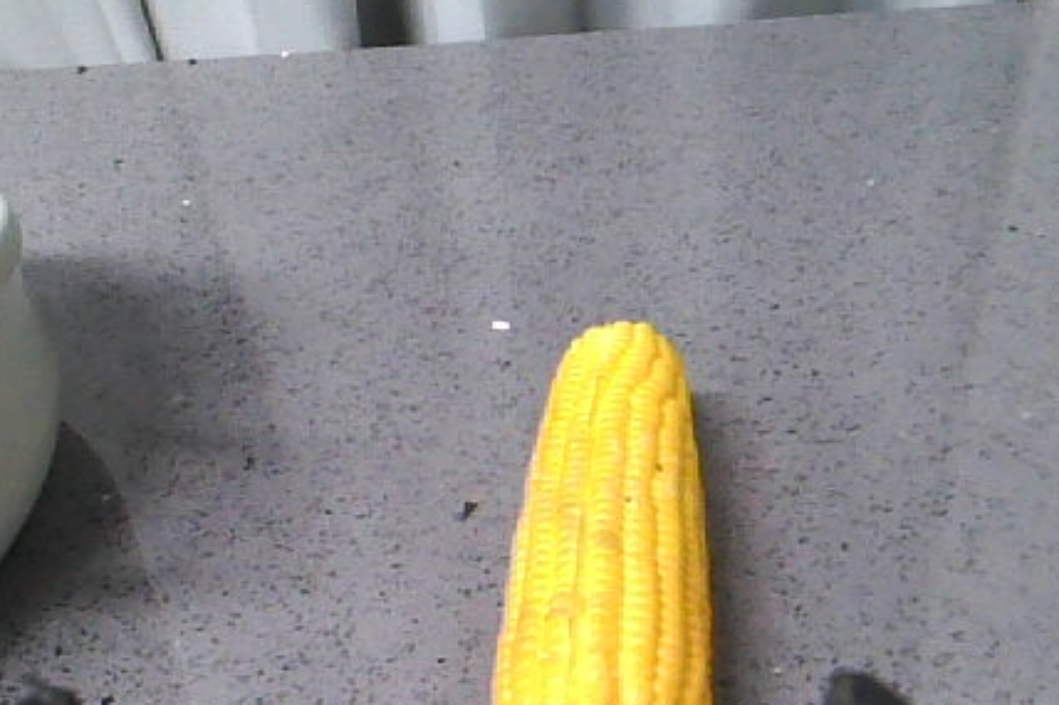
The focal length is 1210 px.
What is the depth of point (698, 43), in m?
0.61
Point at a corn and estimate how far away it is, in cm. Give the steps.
Position in the image: (604, 639)
Endpoints: (510, 570), (706, 570)
Apparent size = 706 - 510 = 196 px
Real size: about 4.9 cm
Depth = focal length * real size / apparent size = 1210 * 4.9 / 196 = 30.2 cm
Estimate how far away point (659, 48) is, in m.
0.61
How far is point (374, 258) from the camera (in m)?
0.50
